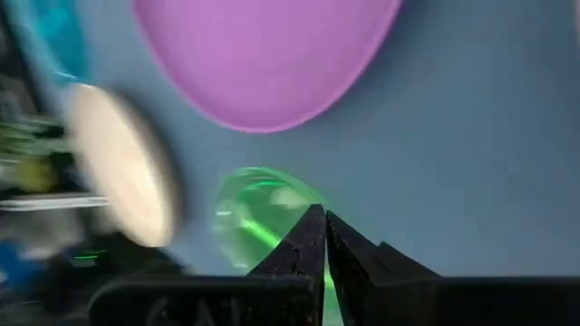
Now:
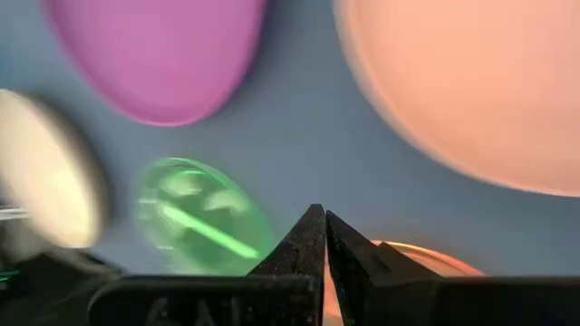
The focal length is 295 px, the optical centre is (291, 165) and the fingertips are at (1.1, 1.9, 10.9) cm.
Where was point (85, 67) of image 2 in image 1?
[168, 65]
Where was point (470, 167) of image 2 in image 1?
out of view
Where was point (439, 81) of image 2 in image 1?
out of view
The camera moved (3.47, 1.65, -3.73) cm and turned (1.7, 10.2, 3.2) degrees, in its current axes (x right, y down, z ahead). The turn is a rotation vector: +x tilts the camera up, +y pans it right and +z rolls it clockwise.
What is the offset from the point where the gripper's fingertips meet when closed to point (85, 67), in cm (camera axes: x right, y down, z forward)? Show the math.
Match in image 1: (168, 65)
Lens distortion: small, but the point shifts too little to triangulate reliably
Depth ≈ 23.1 cm
Right of the camera ≈ -16.3 cm
Down from the camera ≈ -7.8 cm
Offset = (right, down, depth) − fingertips = (-16.3, -7.8, 23.1) − (1.1, 1.9, 10.9) = (-17.4, -9.7, 12.2) cm
Between the fingers? no
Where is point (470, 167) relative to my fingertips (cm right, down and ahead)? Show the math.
Match in image 1: out of view, so can't triangulate
Depth ≈ 15.2 cm
Right of the camera = (x − centre x) × depth ÷ focal length = (470 − 291) × 15.2 ÷ 295 = 9.2 cm
Down from the camera = (y − centre y) × depth ÷ focal length = (167 − 165) × 15.2 ÷ 295 = 0.1 cm
Offset = (right, down, depth) − fingertips = (9.2, 0.1, 15.2) − (1.1, 1.9, 10.9) = (8.1, -1.8, 4.3) cm
Between the fingers? no
